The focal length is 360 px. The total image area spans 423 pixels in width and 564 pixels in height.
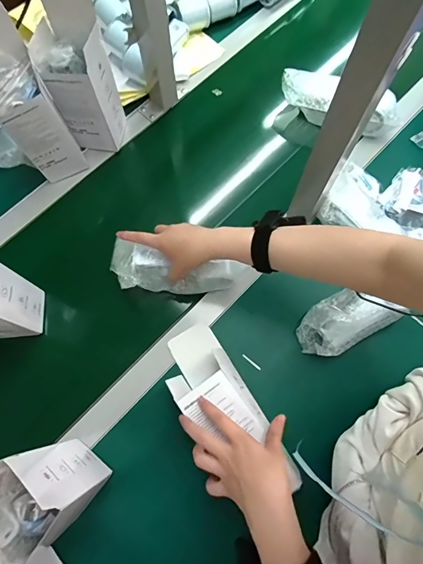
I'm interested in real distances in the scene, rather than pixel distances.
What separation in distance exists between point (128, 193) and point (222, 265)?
16.86 inches

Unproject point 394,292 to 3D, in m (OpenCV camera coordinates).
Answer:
(0.182, 0.010, 0.359)

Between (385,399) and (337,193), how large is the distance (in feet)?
1.044

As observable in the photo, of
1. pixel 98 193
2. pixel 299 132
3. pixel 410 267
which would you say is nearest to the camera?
pixel 410 267

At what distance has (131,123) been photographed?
0.677 meters

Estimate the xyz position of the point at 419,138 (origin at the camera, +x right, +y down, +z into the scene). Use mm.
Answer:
(371, -256, 646)

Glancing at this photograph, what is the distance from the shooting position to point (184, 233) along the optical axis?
18.74 inches

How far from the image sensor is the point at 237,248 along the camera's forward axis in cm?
44.7

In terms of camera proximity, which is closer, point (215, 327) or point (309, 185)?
point (309, 185)

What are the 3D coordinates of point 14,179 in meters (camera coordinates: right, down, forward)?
(-0.334, -0.174, 0.604)

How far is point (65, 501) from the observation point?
0.354 m

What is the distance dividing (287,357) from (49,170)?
505mm

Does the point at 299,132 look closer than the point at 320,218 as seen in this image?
No

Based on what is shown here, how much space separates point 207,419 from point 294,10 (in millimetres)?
856

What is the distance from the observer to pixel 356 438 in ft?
1.380

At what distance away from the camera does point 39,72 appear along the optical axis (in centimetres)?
50.2

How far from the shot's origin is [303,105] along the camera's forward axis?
632 millimetres

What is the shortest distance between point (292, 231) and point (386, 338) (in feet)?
0.801

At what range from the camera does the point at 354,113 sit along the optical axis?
1.387 ft

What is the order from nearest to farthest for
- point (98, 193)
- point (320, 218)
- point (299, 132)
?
point (320, 218)
point (299, 132)
point (98, 193)

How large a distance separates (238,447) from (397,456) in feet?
0.551

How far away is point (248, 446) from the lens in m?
0.397

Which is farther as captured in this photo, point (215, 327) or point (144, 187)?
point (144, 187)
